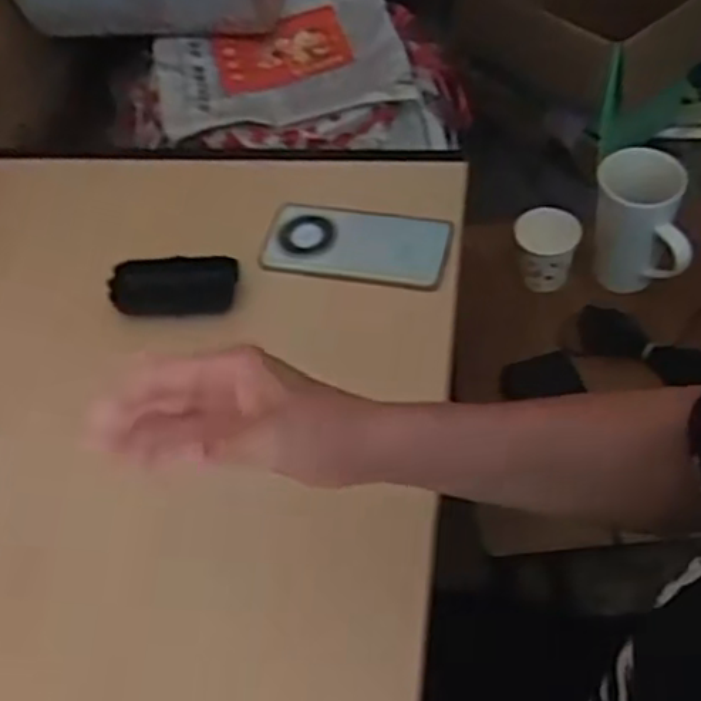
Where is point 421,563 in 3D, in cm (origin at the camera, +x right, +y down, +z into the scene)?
(4.6, 13.8, 58.3)

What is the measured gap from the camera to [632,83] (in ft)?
5.890

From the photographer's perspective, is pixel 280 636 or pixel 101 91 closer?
pixel 280 636

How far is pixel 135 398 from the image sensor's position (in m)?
0.497

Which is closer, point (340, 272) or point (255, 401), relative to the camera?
point (255, 401)

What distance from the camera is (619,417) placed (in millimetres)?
522

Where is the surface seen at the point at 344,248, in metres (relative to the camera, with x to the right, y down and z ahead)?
(-0.005, -0.094, 0.836)

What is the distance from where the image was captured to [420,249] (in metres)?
0.834

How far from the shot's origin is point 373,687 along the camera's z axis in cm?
56.6

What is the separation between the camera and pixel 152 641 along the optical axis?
54.2 centimetres

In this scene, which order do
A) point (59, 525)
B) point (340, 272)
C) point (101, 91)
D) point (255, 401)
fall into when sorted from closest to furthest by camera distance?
point (255, 401) < point (59, 525) < point (340, 272) < point (101, 91)

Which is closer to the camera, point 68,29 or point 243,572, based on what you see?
point 243,572

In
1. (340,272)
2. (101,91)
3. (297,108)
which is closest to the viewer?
(340,272)

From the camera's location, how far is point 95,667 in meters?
0.529

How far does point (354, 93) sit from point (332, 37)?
0.194m

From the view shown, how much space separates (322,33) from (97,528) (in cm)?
104.1

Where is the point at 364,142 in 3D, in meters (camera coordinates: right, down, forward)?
(0.020, -0.285, 1.255)

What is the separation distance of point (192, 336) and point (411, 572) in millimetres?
329

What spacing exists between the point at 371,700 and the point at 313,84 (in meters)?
0.973

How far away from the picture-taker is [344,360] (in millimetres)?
824

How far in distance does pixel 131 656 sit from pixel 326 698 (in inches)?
4.81

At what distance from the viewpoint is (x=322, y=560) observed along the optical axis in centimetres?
57.4

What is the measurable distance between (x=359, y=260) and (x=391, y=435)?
362mm
